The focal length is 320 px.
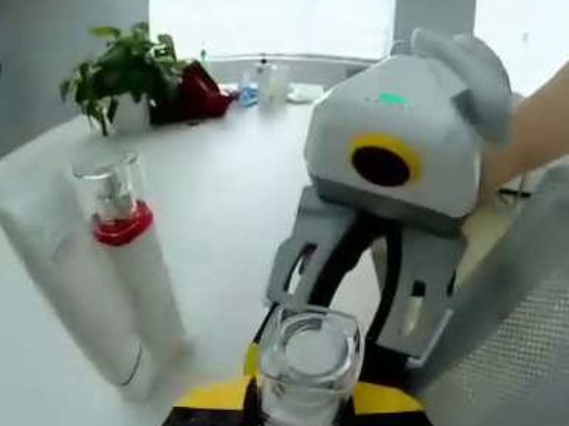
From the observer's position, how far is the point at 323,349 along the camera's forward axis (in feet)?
0.276

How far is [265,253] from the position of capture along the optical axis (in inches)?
14.29

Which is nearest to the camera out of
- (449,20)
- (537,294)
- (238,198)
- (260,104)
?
(537,294)

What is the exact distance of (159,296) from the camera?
0.207 m

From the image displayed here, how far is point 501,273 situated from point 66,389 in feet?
1.163

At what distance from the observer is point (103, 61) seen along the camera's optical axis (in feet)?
2.278

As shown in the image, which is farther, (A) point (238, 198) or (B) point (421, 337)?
(A) point (238, 198)

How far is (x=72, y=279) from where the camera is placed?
13.3 centimetres

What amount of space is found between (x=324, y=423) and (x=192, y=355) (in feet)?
0.625

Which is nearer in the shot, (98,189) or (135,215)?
(98,189)

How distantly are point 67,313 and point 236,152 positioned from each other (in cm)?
56.8

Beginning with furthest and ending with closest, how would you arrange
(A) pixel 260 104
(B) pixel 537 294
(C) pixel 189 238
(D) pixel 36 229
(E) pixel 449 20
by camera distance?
(E) pixel 449 20 > (A) pixel 260 104 > (C) pixel 189 238 > (B) pixel 537 294 > (D) pixel 36 229

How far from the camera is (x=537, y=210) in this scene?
6.47 inches

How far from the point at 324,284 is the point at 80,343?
146 millimetres

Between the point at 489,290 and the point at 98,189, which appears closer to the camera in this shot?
the point at 98,189

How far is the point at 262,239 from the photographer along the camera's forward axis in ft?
1.267

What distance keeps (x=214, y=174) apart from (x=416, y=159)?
498 millimetres

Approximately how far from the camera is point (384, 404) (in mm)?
82

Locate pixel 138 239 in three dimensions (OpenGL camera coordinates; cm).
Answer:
(-9.1, -1.5, -18.1)

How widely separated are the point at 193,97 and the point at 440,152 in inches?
36.83

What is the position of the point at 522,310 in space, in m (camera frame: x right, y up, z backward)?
(0.146, -0.056, -0.145)

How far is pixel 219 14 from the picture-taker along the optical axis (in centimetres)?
196.2

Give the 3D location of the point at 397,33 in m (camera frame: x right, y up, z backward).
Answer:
(0.807, 1.332, -1.931)
